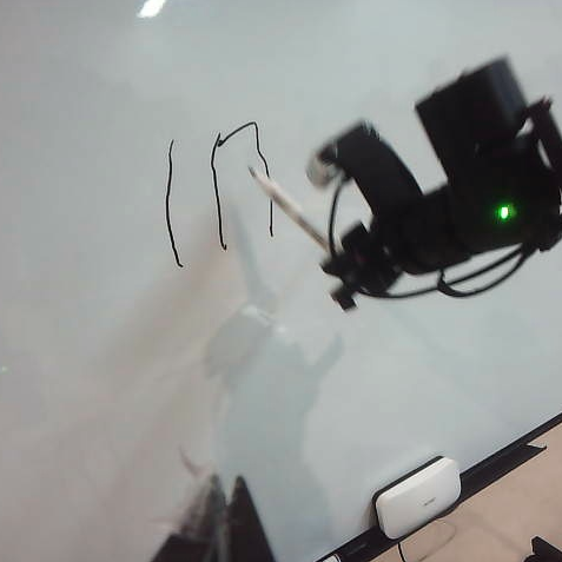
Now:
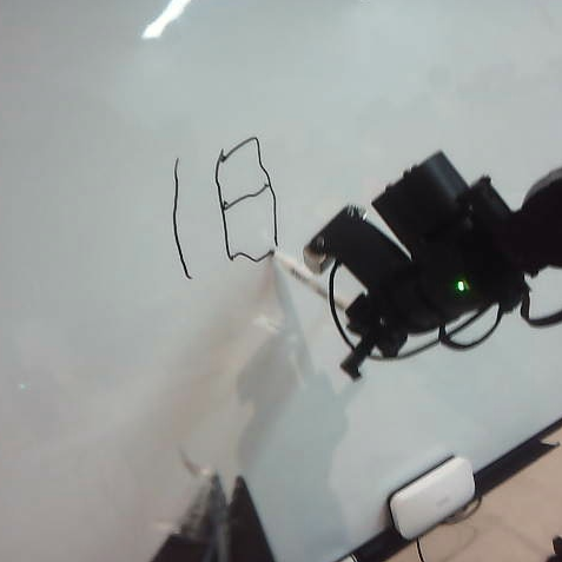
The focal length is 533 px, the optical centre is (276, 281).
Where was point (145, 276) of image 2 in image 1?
[134, 261]
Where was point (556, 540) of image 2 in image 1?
[535, 540]
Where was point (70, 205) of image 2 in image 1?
[57, 184]
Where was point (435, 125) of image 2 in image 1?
hidden
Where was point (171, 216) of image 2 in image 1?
[163, 200]
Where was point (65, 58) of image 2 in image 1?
[57, 29]
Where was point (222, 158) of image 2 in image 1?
[218, 142]
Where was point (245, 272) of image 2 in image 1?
[238, 263]
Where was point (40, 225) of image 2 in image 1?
[25, 204]
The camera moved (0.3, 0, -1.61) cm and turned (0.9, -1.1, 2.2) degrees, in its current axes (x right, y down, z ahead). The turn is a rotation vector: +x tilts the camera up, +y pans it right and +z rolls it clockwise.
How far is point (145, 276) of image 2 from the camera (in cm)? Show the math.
In image 1: (134, 261)
Lens distortion: small
With the camera's turn undone = (134, 261) rotated by (-0.9, 1.1, -2.2) degrees = (144, 275)
Parallax in x = 144 − 145 = -1 px, too small to triangulate
Depth by eye ≈ 52.4 cm
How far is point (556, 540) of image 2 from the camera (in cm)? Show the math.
In image 1: (535, 540)
Lens distortion: small
With the camera's turn undone = (535, 540) rotated by (-0.9, 1.1, -2.2) degrees = (560, 542)
Parallax in x = 560 − 556 = 4 px, too small to triangulate
Depth by eye ≈ 130.4 cm
